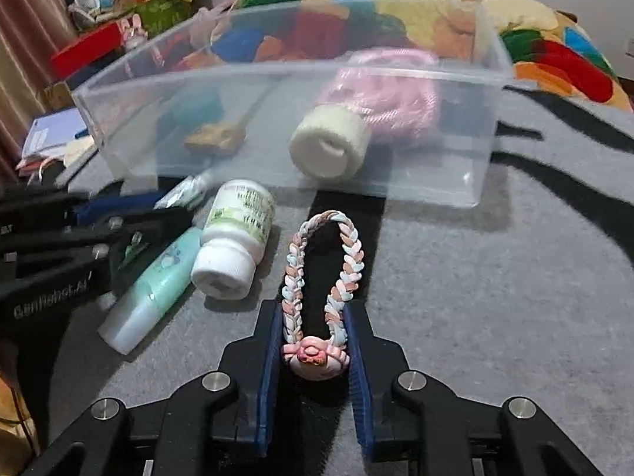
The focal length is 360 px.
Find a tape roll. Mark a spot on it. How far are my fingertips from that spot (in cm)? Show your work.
Where the fingertips would meet: at (309, 323), depth ~ 12.9 cm
Tape roll: at (330, 141), depth ~ 17.2 cm
Forward = object depth - fingertip depth = 17.2 - 12.9 = 4.3 cm
Right of the fingertips ~ 1.0 cm
Down from the fingertips ~ -7.6 cm
Distance = sqrt(forward**2 + right**2 + down**2) = sqrt(4.3**2 + 1.0**2 + (-7.6)**2) = 8.8 cm
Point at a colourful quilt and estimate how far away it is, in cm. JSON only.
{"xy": [551, 52], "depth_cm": 47.9}
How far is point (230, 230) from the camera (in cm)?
14.8
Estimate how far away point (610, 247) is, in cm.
12.9
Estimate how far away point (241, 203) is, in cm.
15.6
